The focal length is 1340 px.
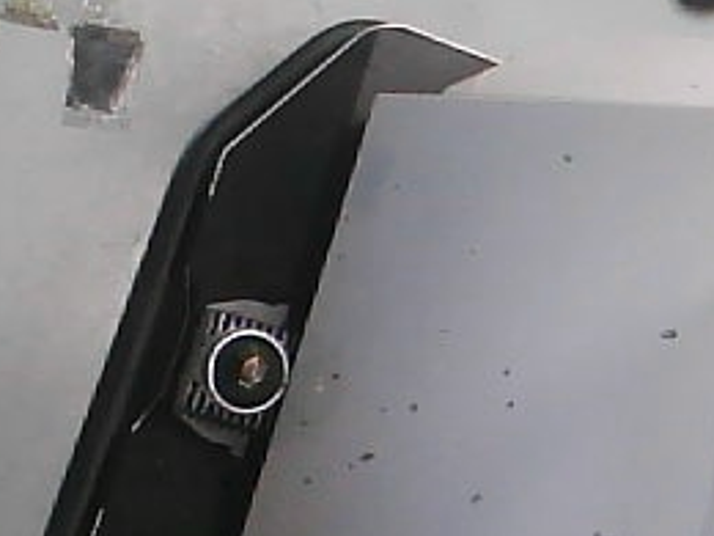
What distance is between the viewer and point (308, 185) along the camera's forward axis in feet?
2.985

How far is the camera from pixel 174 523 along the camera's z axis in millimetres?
849

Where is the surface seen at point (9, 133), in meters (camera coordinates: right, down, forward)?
(-0.249, -0.098, 0.984)

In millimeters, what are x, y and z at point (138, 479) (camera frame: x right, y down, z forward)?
(-132, 127, 854)

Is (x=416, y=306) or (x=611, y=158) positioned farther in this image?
(x=416, y=306)

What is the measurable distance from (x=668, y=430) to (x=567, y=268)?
0.115m

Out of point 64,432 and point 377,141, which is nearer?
point 377,141

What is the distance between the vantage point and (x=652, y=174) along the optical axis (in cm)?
60.7

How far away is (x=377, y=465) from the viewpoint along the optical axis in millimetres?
708

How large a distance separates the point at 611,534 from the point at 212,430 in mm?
348

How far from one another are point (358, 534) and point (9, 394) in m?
0.350

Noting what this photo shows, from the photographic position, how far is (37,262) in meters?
0.976

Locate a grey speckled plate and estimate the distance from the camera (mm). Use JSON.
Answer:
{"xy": [495, 446], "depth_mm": 632}

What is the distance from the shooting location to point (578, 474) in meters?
0.580

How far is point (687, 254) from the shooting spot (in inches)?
22.46

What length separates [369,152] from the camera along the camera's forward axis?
846 millimetres

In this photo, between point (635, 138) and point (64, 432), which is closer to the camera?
point (635, 138)

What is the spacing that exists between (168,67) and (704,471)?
62.1cm
